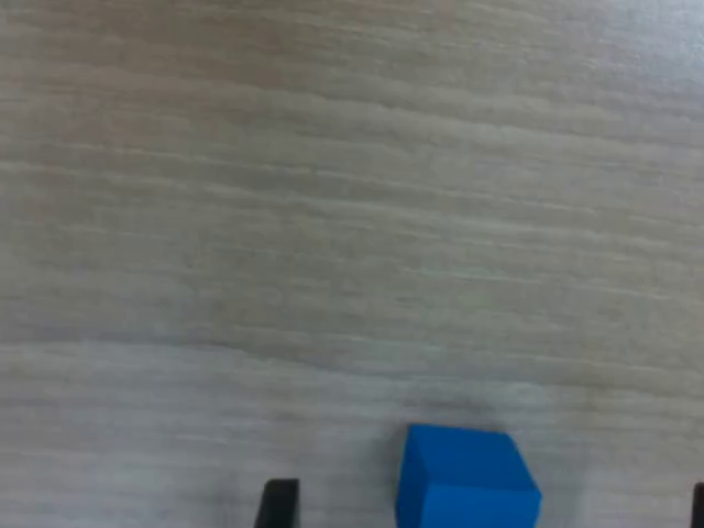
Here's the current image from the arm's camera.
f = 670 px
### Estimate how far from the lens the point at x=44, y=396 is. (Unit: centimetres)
The point at x=44, y=396 sits about 15.7 centimetres away.

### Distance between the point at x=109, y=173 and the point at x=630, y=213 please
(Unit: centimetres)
My estimate is 11.6 centimetres.

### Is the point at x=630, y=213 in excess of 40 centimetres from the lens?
no

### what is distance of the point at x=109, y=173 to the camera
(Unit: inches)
I'd estimate 5.7 inches.

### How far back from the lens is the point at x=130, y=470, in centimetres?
About 16.4 centimetres.

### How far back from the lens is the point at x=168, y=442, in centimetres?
Close to 16.3 centimetres.

